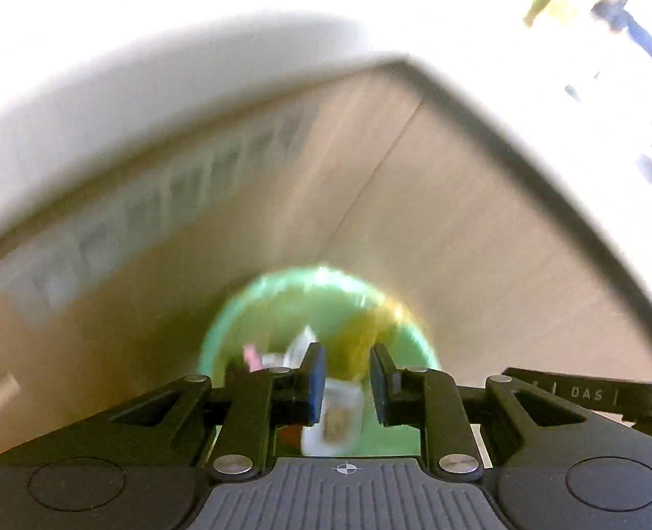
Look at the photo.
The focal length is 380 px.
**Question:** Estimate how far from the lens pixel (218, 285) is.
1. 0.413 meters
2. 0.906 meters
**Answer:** 1

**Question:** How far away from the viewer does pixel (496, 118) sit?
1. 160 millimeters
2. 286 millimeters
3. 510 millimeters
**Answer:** 2

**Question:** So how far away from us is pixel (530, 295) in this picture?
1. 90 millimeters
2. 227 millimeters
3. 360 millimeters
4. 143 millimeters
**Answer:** 3

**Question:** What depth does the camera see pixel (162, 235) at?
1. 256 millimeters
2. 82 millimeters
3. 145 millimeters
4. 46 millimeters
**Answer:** 1

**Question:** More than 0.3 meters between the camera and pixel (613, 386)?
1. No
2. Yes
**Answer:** 1

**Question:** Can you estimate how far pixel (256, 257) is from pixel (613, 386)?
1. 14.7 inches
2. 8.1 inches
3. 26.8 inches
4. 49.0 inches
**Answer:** 1

